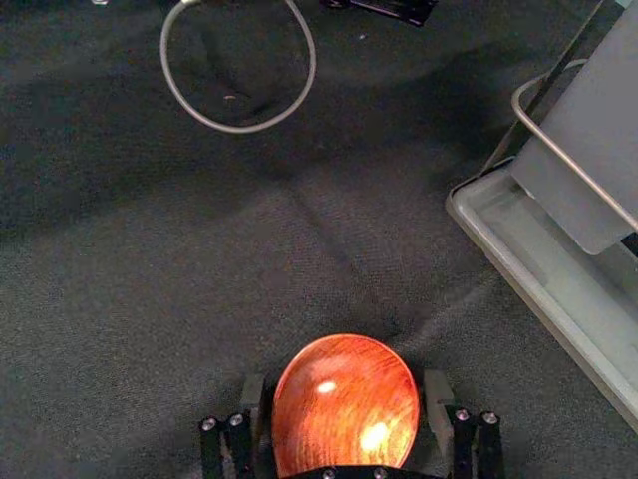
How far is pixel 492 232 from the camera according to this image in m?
0.220

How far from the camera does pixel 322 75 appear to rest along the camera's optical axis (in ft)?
0.938

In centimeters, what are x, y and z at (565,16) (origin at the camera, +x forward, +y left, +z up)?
(34.3, -21.8, 19.8)

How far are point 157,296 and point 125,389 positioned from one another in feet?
0.156

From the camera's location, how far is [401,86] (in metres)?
0.284

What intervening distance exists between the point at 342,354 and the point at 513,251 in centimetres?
11.8

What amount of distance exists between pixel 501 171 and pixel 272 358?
0.169 metres

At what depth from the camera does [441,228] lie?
0.234m

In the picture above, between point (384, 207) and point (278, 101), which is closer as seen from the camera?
point (384, 207)

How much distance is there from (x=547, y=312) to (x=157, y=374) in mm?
201

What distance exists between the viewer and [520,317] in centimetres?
21.2

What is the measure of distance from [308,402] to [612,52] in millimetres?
181

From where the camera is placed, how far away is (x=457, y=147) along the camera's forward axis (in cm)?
26.1

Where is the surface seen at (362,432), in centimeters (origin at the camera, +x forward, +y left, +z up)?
(16.8, -1.9, -8.3)

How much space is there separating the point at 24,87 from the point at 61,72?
0.026 metres

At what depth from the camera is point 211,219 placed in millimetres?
231

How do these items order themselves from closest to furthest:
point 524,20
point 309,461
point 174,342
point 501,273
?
1. point 309,461
2. point 174,342
3. point 501,273
4. point 524,20

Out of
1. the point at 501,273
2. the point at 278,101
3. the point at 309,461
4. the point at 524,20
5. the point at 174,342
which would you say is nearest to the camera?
the point at 309,461

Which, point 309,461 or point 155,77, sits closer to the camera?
point 309,461

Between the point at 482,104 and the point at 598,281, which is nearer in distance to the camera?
the point at 598,281

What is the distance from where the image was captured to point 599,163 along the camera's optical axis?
162mm

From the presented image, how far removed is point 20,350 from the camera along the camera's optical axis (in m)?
0.194

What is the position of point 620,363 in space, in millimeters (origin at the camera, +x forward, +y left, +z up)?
(196, -152, -62)
